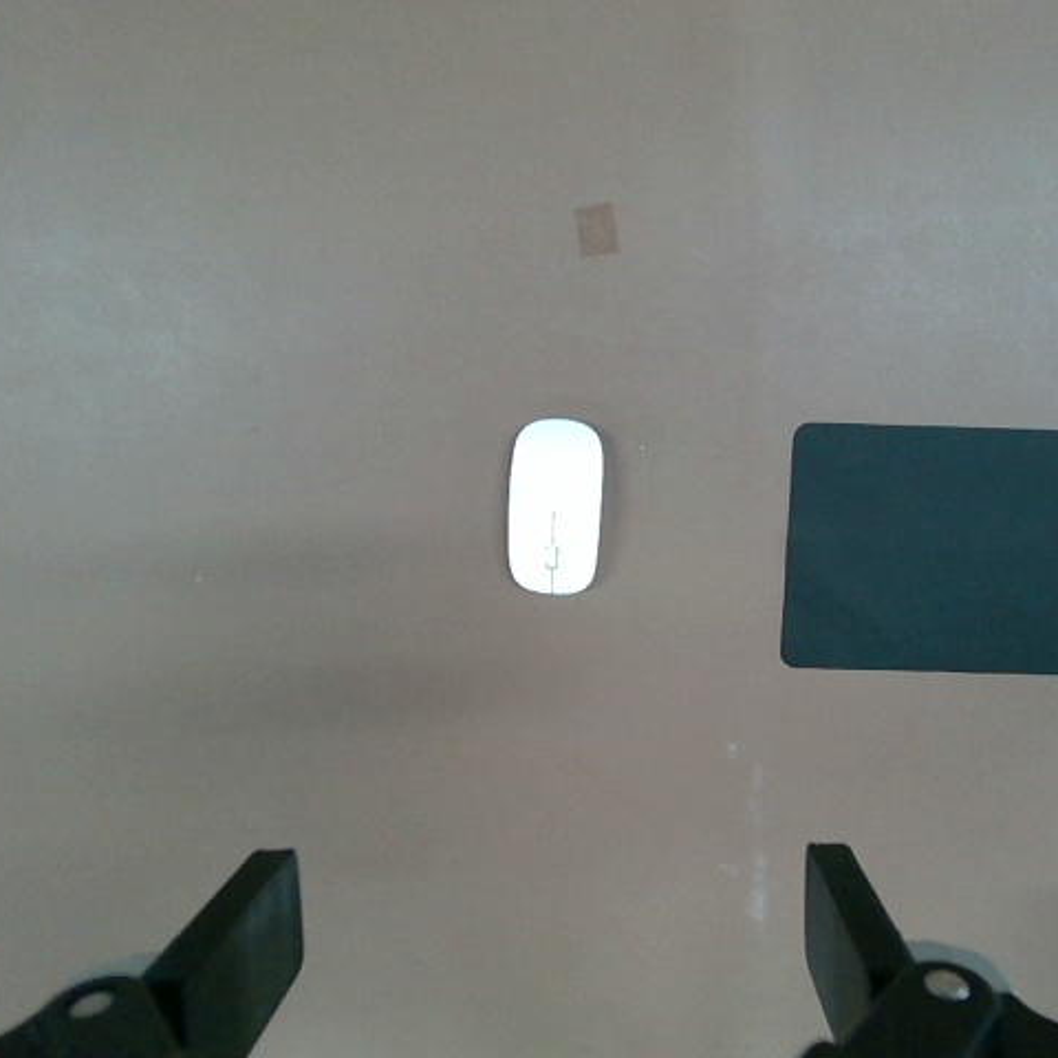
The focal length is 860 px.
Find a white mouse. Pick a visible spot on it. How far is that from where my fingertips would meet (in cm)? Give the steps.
Where the fingertips would meet: at (557, 861), depth ≈ 16.4 cm
White mouse: at (556, 457), depth ≈ 53.6 cm
Forward = object depth - fingertip depth = 53.6 - 16.4 = 37.2 cm
Right of the fingertips ≈ -2.4 cm
Down from the fingertips ≈ -11.3 cm
Distance = sqrt(forward^2 + right^2 + down^2) = sqrt(37.2^2 + (-2.4)^2 + (-11.3)^2) = 39.0 cm
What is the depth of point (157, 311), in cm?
53.5
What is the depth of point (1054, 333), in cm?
52.8
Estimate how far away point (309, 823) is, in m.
0.60
